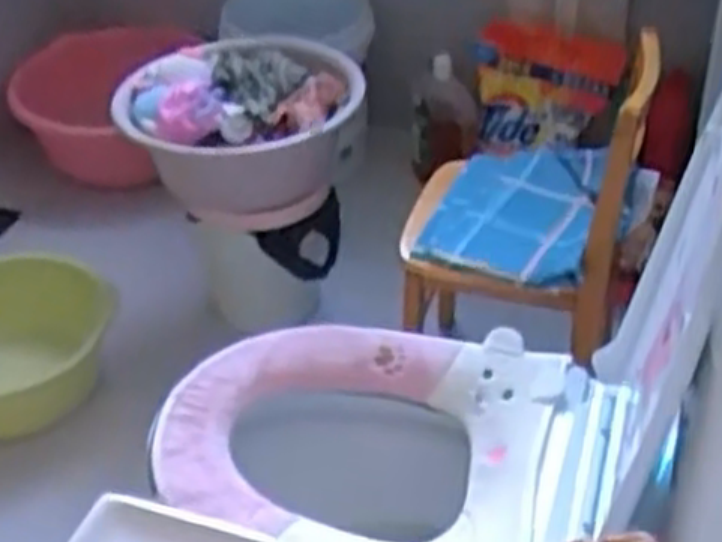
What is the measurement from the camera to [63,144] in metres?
2.25

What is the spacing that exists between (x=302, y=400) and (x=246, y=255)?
0.63 metres

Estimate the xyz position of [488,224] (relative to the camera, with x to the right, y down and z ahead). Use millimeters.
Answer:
(200, -73, 1711)

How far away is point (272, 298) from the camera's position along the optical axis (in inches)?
74.72

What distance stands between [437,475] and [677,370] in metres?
0.49

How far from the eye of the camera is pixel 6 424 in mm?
1758

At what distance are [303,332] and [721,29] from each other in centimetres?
66.1

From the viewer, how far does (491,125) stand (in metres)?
2.25

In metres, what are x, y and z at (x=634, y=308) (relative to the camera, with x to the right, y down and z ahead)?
(0.297, 0.040, 1.196)

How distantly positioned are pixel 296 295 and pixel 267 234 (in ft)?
0.39

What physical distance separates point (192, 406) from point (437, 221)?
565mm

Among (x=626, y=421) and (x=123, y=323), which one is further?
(x=123, y=323)

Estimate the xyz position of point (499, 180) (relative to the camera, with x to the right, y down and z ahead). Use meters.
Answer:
(0.218, -0.143, 1.724)

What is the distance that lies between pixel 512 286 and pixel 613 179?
222 millimetres

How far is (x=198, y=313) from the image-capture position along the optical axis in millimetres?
1947

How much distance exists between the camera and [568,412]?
4.011ft

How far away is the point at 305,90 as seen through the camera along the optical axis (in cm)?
180.9

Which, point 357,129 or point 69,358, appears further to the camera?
point 357,129

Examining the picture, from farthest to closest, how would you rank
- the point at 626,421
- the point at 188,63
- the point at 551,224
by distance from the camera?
the point at 188,63
the point at 551,224
the point at 626,421

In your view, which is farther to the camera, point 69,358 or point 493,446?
point 69,358

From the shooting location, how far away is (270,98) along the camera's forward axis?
179.9cm

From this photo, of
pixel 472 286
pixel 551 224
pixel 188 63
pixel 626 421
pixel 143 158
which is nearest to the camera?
pixel 626 421

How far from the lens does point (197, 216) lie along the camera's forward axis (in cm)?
189.1
